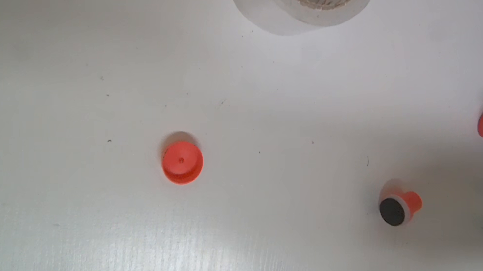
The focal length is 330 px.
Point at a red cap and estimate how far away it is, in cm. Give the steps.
Pixel: (183, 160)
Endpoints: (182, 140), (182, 183)
Span in the image = 183 - 140 = 43 px
True span ≈ 2.7 cm
Distance = focal length × true span / span in the image = 330 × 2.7 / 43 = 20.7 cm
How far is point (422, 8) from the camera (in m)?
0.288
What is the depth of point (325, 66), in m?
0.255
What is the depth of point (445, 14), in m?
0.301
